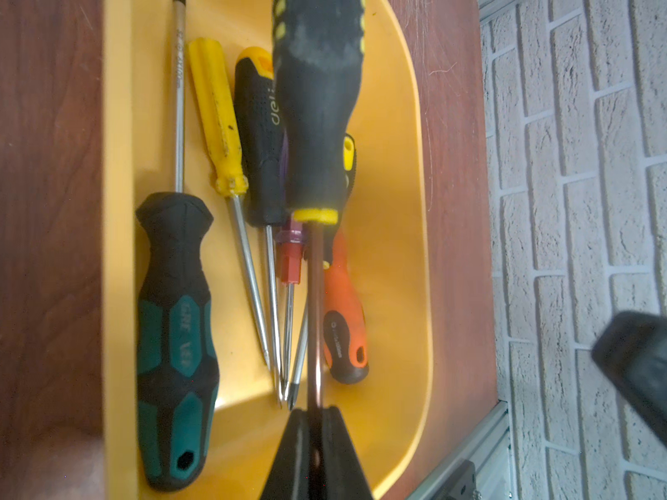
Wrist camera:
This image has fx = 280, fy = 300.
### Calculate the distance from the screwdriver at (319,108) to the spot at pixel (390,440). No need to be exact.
That's roughly 15 cm.

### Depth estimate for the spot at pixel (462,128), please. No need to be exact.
Somewhere near 45 cm.

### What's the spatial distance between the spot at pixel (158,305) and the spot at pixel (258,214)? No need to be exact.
Best guess: 6 cm.

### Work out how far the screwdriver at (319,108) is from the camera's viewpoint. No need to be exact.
Estimated at 7 cm.

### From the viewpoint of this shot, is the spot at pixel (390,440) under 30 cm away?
yep

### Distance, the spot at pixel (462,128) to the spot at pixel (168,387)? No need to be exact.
49 cm or so.

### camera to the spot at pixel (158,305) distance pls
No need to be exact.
It's 10 cm away.

